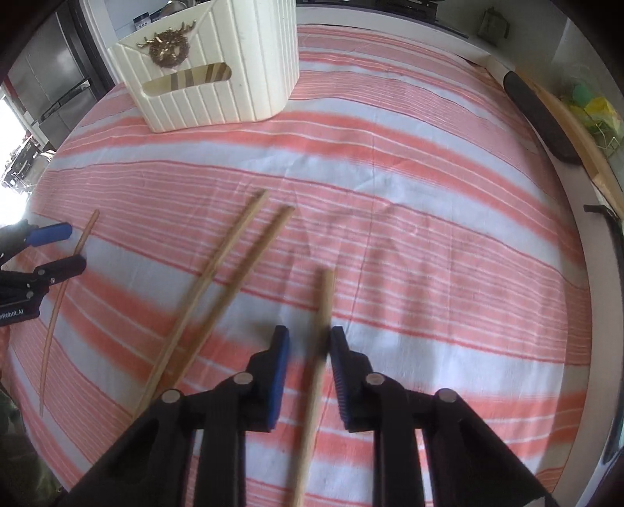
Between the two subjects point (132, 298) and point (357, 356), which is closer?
point (357, 356)

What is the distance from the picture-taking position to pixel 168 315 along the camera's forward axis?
0.425 feet

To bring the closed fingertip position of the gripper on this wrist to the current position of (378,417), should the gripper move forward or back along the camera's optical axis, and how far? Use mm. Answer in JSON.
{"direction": "back", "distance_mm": 67}

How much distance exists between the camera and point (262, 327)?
0.419 feet

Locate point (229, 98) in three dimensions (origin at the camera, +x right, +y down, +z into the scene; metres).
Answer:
(-0.066, -0.145, 0.157)

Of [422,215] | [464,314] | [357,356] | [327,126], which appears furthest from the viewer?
[327,126]

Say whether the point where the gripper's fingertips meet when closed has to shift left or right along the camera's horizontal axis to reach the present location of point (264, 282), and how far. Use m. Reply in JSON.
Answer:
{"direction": "left", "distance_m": 0.026}

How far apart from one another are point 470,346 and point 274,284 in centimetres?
12.6

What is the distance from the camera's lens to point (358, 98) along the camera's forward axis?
0.188 m

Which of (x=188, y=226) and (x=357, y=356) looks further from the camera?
(x=188, y=226)

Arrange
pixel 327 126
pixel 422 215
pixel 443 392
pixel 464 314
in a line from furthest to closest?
pixel 327 126 → pixel 422 215 → pixel 464 314 → pixel 443 392

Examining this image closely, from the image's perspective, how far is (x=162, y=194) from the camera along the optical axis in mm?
160

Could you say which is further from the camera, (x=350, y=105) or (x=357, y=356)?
(x=350, y=105)

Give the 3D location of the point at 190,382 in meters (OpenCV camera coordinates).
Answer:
(-0.068, 0.066, 0.116)

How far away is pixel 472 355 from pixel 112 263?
262 millimetres

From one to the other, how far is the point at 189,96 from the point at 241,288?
0.179 m

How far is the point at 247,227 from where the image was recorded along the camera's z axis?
0.147 metres

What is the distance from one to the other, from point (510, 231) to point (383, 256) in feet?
0.405

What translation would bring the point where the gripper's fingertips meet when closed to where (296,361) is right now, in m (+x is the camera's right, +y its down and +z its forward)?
(-0.007, 0.012, -0.008)

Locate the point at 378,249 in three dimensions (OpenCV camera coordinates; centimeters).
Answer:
(4.3, -1.2, 14.0)

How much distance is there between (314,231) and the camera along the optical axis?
0.478ft

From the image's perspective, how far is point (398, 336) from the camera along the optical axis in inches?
4.81

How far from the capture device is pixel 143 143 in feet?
0.619

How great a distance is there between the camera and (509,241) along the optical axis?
139mm

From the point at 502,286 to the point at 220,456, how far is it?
18.4cm

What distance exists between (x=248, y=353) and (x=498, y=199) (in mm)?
227

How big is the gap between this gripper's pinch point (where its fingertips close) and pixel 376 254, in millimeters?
61
